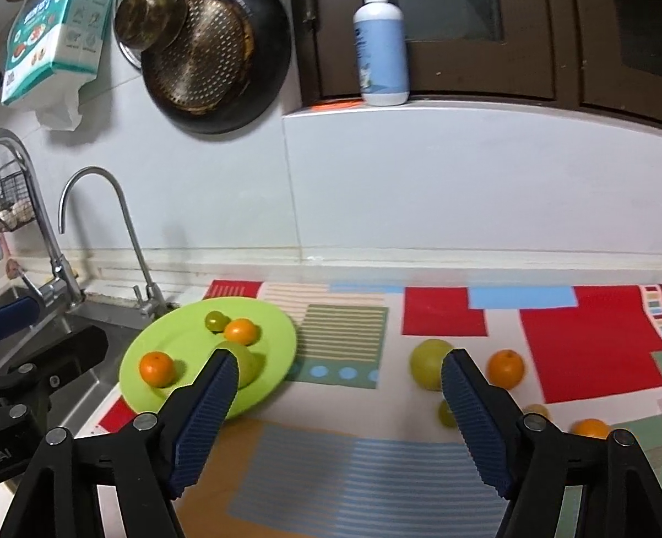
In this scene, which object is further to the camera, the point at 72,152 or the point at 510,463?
the point at 72,152

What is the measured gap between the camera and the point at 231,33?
30.9 cm

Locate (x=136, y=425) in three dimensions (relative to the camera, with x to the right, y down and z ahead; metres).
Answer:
(-0.051, 0.041, 0.072)

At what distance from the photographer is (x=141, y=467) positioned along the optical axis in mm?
58

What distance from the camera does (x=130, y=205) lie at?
0.523m

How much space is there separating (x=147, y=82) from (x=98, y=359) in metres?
0.411

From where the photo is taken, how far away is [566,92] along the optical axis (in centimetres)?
34.5

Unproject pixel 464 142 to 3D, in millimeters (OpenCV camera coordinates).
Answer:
(159, -151, 364)

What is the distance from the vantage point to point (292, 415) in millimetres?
303

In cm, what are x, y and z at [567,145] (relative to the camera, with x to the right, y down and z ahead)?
(29.5, -15.3, 32.8)

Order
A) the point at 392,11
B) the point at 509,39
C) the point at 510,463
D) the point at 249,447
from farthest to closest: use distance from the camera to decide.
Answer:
the point at 509,39, the point at 392,11, the point at 249,447, the point at 510,463

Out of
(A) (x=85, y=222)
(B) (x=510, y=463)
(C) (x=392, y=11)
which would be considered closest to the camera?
(B) (x=510, y=463)

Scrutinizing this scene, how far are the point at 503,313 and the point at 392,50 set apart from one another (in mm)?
353

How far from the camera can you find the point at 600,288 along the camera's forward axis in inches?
14.63

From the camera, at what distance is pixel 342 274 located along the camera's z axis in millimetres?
474

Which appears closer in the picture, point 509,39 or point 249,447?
point 249,447

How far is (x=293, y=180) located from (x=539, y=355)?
0.376 metres

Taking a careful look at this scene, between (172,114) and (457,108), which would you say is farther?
(172,114)

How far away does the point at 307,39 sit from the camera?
0.397 metres

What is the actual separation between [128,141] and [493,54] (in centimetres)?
57.1

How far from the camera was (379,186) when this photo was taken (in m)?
0.418

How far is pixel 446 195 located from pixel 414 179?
4.5 centimetres

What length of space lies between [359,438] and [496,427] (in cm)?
22.9
